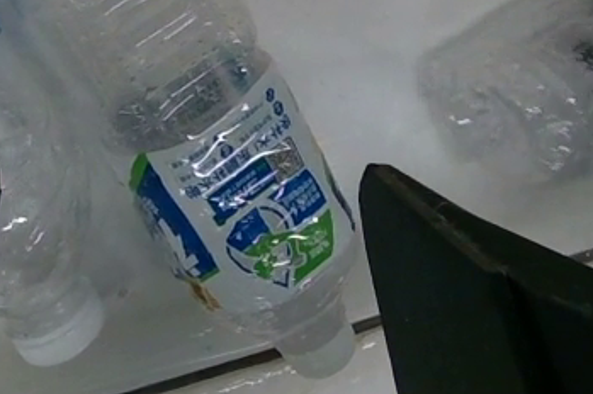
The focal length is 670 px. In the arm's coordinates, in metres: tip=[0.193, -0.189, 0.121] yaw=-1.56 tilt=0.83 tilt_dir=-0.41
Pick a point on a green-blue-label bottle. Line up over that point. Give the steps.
Green-blue-label bottle: at (228, 196)
Going straight down, the gripper lands at: (102, 128)
Gap right in the picture ≈ 0.036 m
Gap up in the picture ≈ -0.021 m
Picture right, in the arm's axes = (cos(yaw), sin(yaw)) = (cos(-1.56), sin(-1.56)) = (0.011, -1.000)
Picture up, in the arm's axes = (-sin(yaw), cos(yaw)) = (1.000, 0.011)
Move = gap right × picture right + gap up × picture up = 0.036 × (0.011, -1.000) + (-0.021) × (1.000, 0.011) = (-0.021, -0.036) m
Target = tip + move = (0.193, -0.189) + (-0.021, -0.036) = (0.172, -0.225) m
Length of the move = √((-0.021)² + (-0.036)²) = 0.042 m
Lined up before the move (within 0.02 m)? 0.042 ≥ 0.02, so no
